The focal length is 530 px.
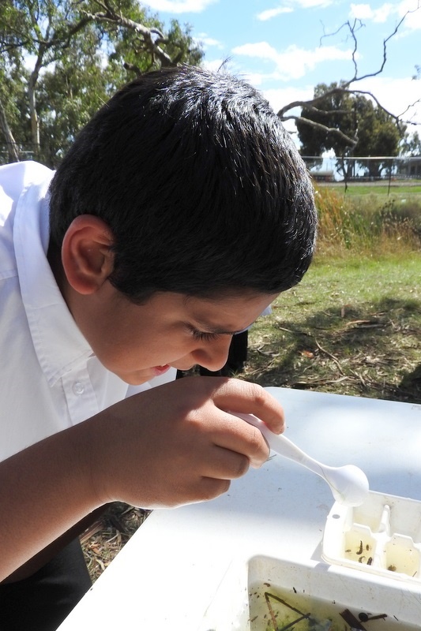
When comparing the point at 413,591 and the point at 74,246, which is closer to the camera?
the point at 413,591

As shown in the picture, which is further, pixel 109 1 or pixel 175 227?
pixel 109 1

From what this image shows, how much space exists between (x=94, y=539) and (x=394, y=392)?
4.30 feet

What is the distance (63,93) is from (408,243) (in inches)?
531

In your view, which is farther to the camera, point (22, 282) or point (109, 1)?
point (109, 1)

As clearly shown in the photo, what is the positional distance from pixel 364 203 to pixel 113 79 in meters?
10.9

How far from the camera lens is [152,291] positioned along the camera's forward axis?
0.62m

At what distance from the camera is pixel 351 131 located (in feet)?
34.2

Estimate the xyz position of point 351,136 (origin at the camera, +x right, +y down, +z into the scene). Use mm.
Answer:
(2744, -3507, 10328)

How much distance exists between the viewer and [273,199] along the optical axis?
1.83 feet

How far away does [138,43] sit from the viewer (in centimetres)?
672

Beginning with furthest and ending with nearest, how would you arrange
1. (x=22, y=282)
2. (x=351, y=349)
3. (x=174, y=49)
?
(x=174, y=49), (x=351, y=349), (x=22, y=282)

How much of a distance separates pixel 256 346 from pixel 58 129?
14724mm

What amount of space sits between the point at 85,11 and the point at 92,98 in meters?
8.10

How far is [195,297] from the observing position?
0.61m

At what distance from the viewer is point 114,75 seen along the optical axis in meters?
14.1

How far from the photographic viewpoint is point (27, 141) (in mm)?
16297

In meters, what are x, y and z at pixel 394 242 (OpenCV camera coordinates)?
(1.75, -0.70, 5.04)

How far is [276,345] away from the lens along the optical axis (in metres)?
2.65

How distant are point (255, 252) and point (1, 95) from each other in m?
15.6

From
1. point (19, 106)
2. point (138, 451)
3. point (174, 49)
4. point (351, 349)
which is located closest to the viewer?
point (138, 451)

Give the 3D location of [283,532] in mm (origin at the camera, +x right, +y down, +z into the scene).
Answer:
(85, 252, 614)

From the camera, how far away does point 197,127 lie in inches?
22.0
